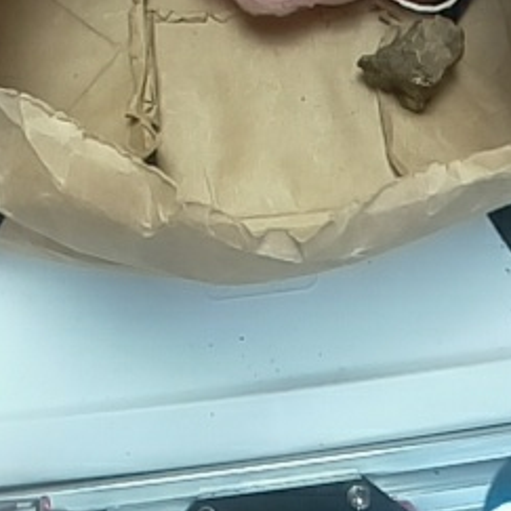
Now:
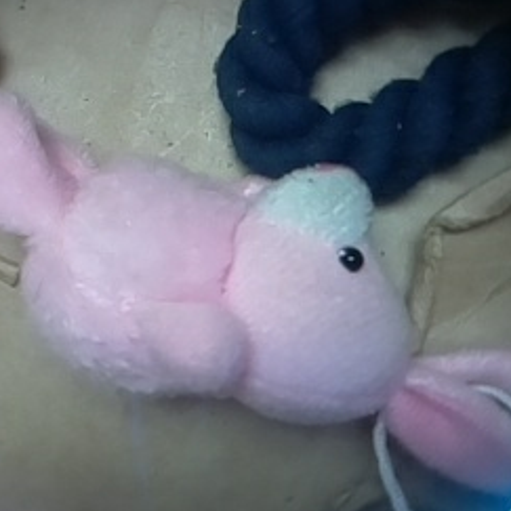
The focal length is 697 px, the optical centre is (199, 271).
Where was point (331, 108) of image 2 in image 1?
out of view
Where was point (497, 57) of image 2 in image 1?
out of view
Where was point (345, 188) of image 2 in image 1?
out of view
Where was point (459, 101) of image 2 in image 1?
out of view
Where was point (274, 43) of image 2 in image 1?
out of view
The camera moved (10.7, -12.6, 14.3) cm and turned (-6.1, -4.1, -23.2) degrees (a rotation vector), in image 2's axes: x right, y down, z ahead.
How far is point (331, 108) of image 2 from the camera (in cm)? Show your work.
Match in image 1: out of view, so can't triangulate
Estimated depth ≈ 12.8 cm
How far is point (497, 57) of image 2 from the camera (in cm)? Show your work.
Match in image 1: out of view, so can't triangulate
Estimated depth ≈ 11.2 cm
